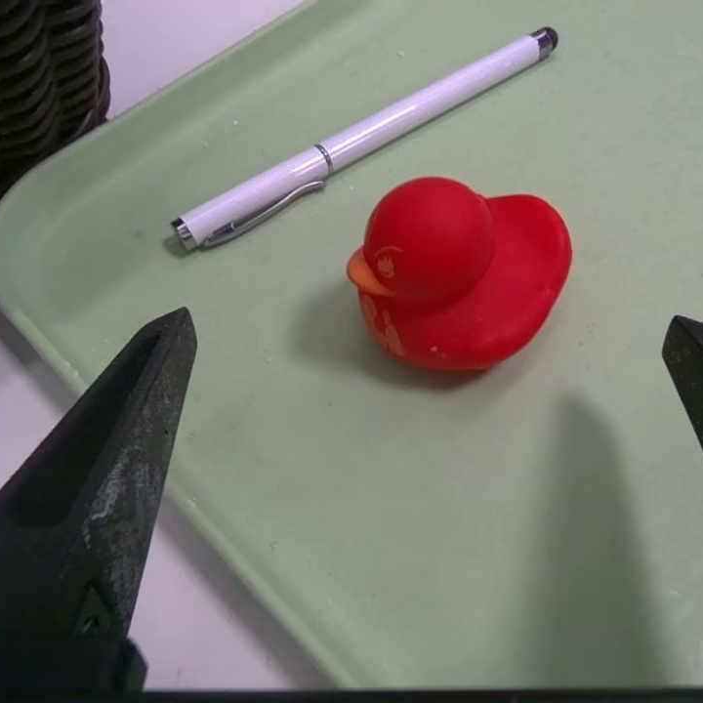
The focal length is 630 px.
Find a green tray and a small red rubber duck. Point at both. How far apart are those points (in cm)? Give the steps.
Green tray: pixel (470, 525), depth ≈ 13.3 cm
Small red rubber duck: pixel (461, 262), depth ≈ 12.6 cm
Difference across the image ≈ 5.5 cm
Depth difference = 13.3 - 12.6 = 0.7 cm
Total distance = sqrt(difference across the image^2 + depth difference^2) = sqrt(5.5^2 + 0.7^2) = 5.5 cm
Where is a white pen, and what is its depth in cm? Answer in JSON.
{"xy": [252, 201], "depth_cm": 17.3}
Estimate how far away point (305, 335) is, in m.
0.16
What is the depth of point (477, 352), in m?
0.14
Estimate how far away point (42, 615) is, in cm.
6.3
